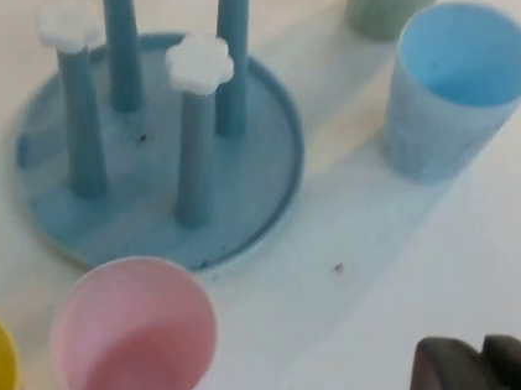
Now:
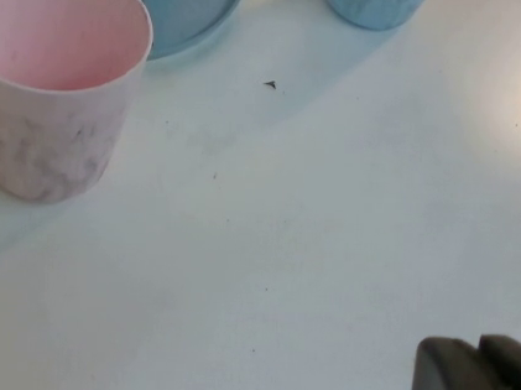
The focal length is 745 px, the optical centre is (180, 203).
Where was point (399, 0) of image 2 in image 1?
[456, 162]
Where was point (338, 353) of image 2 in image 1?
out of view
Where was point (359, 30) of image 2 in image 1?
[423, 181]
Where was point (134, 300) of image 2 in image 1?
out of view
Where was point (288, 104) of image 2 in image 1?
[360, 285]
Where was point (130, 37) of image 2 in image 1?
[199, 319]
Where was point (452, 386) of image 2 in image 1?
on the gripper
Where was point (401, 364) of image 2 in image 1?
out of view
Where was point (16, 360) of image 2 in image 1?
out of view
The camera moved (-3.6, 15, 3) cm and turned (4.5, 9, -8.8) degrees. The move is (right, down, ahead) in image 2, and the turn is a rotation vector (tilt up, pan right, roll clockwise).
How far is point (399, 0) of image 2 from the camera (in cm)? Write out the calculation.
In image 1: (456, 162)
Lens distortion: small
Without the rotation = (456, 162) rotated by (-4.5, -9, 8.8) degrees = (328, 253)
Shift in y = 253 - 0 = 253 px
Pixels from centre = 253 - 203 = 50 px
Depth = (focal length · move down - pixels from centre · move ahead) / shift = (745 · 15 - 50 · 3) / 253 = (11175 - 150) / 253 = 11025 / 253 = 43.6 cm
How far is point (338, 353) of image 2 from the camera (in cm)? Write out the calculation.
In image 1: out of view, so can't triangulate
Depth by eye ≈ 33.5 cm
